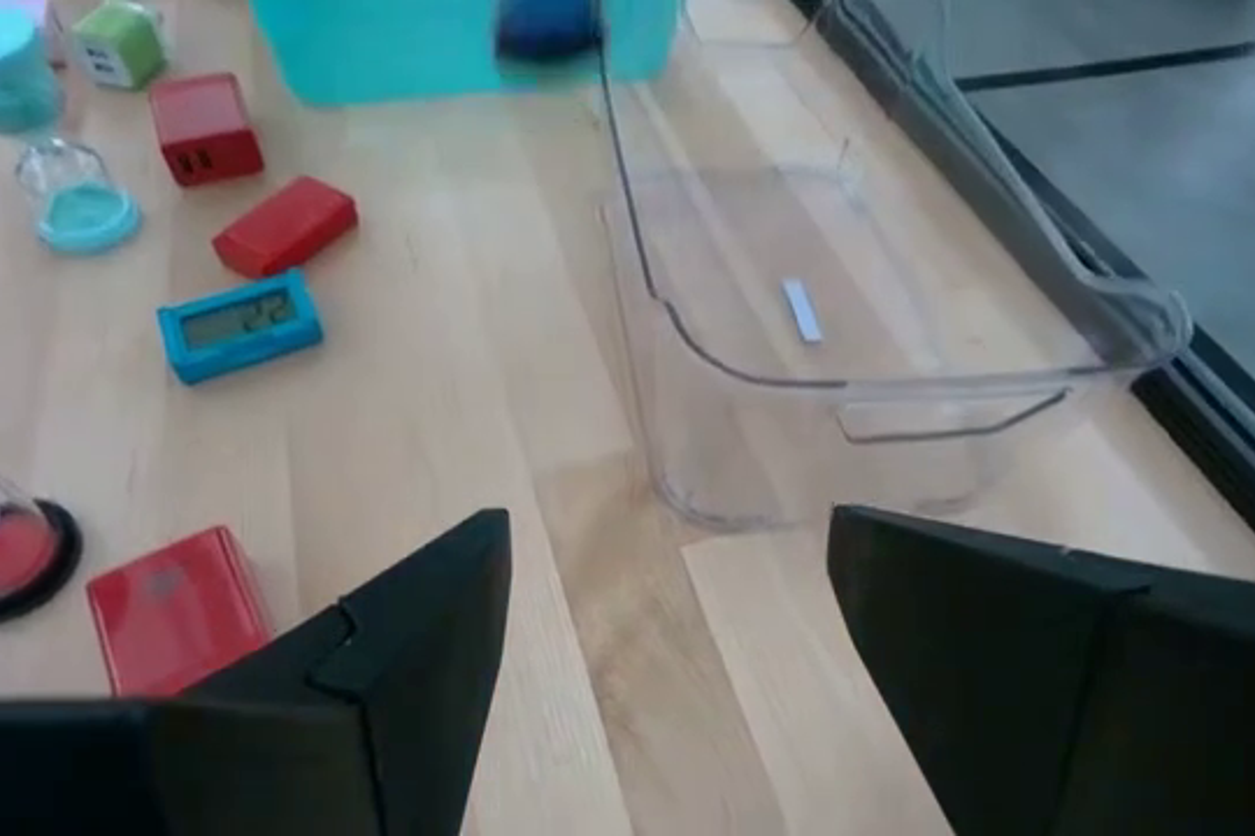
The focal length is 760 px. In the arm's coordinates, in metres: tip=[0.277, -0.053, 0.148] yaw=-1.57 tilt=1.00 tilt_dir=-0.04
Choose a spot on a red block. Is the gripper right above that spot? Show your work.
Red block: pixel (303, 217)
Where the gripper would land: (606, 780)
Offset right in the picture ≈ -0.151 m
Offset up in the picture ≈ 0.245 m
Picture right, in the arm's axes = (cos(yaw), sin(yaw)) = (cos(-1.57), sin(-1.57)) = (0.001, -1.000)
Picture up, in the arm's axes = (-sin(yaw), cos(yaw)) = (1.000, 0.001)
Move = offset right × picture right + offset up × picture up = -0.151 × (0.001, -1.000) + 0.245 × (1.000, 0.001) = (0.245, 0.151) m
Goal = tip + move = (0.277, -0.053) + (0.245, 0.151) = (0.522, 0.098) m
Length of the move = √(0.245² + 0.151²) = 0.288 m
Lined up (within 0.02 m)? 0.288 ≥ 0.02, so no
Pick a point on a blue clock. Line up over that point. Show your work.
Blue clock: pixel (252, 323)
Where the gripper would land: (606, 780)
Offset right in the picture ≈ -0.159 m
Offset up in the picture ≈ 0.179 m
Picture right, in the arm's axes = (cos(yaw), sin(yaw)) = (cos(-1.57), sin(-1.57)) = (0.001, -1.000)
Picture up, in the arm's axes = (-sin(yaw), cos(yaw)) = (1.000, 0.001)
Move = offset right × picture right + offset up × picture up = -0.159 × (0.001, -1.000) + 0.179 × (1.000, 0.001) = (0.179, 0.159) m
Goal = tip + move = (0.277, -0.053) + (0.179, 0.159) = (0.456, 0.106) m
Length of the move = √(0.179² + 0.159²) = 0.239 m
Lined up already (within 0.02 m)? 0.239 ≥ 0.02, so no
